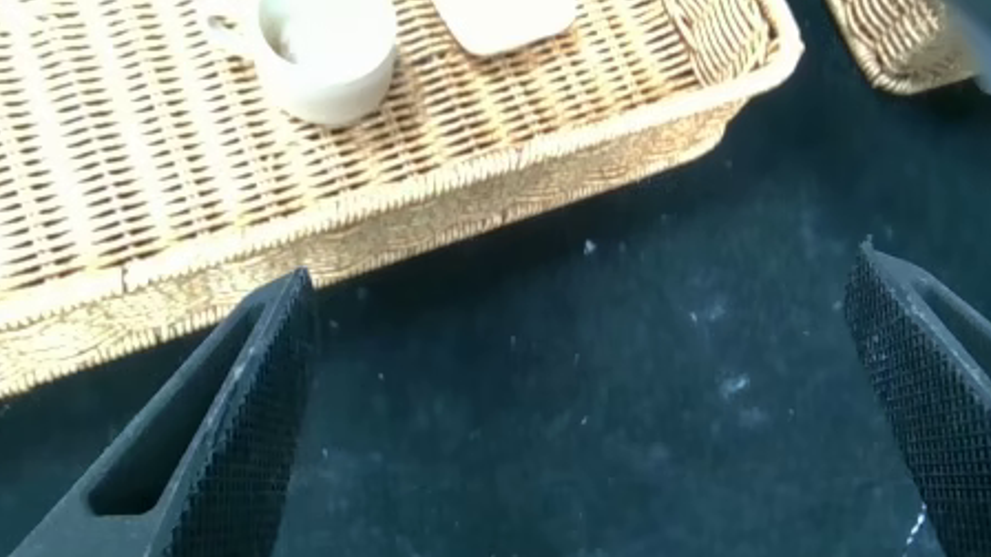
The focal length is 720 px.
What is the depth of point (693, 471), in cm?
30.2
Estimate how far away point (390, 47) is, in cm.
26.8
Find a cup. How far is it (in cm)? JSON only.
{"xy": [308, 23], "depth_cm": 28.6}
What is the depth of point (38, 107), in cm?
27.3
